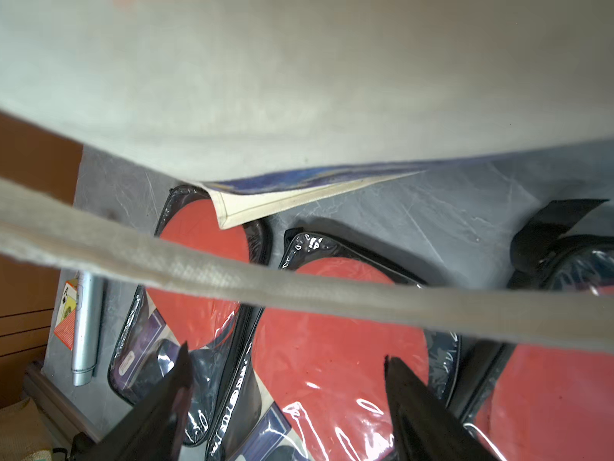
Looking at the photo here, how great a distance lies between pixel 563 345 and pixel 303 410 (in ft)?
0.645

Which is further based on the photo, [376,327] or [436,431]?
[376,327]

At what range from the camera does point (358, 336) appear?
22.7 centimetres

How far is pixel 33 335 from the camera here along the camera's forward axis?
19.30 inches

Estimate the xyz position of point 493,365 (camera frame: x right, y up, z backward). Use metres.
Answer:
(0.125, -0.085, -0.185)

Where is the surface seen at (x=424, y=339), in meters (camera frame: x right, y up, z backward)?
(0.091, -0.079, -0.209)

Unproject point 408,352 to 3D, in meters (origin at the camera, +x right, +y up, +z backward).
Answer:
(0.080, -0.090, -0.212)

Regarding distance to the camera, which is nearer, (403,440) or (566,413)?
(403,440)

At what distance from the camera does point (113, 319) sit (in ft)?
1.303

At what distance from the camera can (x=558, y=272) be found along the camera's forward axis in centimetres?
17.5

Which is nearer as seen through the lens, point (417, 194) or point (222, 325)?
point (417, 194)

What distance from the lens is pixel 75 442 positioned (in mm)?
398

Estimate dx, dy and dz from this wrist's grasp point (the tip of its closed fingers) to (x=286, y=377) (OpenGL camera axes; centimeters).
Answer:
(-1.4, -8.2, -15.4)

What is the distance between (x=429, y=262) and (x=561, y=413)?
0.113m

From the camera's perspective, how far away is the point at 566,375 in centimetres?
17.5

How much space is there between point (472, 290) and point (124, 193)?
48.8cm

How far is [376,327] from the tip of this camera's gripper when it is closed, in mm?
144

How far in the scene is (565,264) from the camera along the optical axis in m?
0.174

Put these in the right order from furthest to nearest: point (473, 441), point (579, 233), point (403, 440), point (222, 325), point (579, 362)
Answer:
point (222, 325) → point (579, 233) → point (579, 362) → point (403, 440) → point (473, 441)

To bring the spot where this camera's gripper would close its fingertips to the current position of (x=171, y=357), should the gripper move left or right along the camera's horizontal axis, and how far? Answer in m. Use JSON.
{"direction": "left", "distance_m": 0.158}

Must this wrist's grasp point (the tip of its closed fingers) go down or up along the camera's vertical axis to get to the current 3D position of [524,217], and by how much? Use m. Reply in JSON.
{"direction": "up", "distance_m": 0.059}

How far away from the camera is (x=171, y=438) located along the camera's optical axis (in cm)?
7.8

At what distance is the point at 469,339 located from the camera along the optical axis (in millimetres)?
211

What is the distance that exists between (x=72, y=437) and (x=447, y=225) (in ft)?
2.117

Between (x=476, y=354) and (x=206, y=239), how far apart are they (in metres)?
0.276

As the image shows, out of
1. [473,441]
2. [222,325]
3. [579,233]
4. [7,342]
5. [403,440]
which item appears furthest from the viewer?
[7,342]
